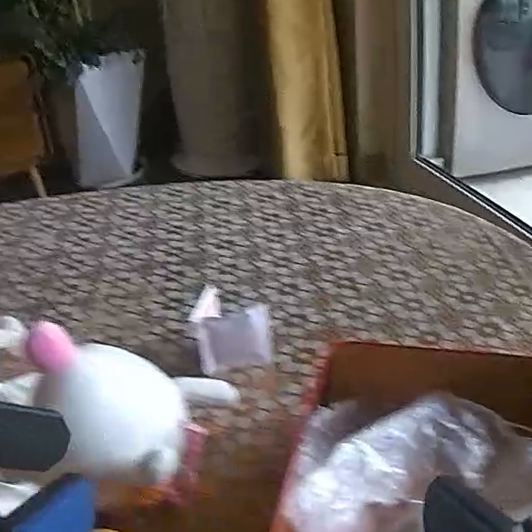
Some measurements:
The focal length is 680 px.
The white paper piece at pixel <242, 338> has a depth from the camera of 18 inches.
